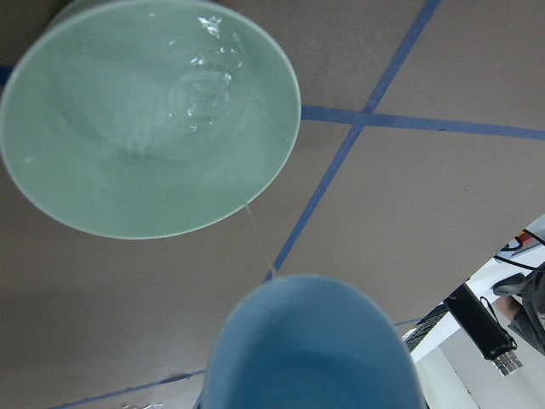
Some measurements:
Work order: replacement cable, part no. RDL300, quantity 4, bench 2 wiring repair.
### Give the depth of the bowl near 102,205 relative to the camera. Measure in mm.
190 mm

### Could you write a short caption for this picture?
Two round, open containers seen close up above a brownish surface crossed by blue lines.

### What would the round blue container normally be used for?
Holding food or drink

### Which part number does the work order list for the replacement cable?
The work order lists part number RDL300.

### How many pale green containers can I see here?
There is one pale green container.

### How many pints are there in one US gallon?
Eight pints

